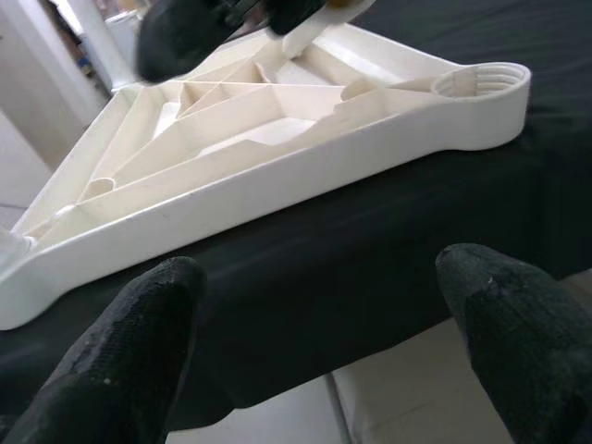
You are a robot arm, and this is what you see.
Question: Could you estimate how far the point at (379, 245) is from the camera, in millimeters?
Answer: 235 mm

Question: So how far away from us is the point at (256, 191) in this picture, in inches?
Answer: 9.6 in

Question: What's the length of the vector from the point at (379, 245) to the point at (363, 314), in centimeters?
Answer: 5.0 cm

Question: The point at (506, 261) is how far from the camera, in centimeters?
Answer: 8.1 cm

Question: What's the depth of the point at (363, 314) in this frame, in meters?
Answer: 0.251 m

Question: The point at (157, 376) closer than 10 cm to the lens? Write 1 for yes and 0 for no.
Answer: 1

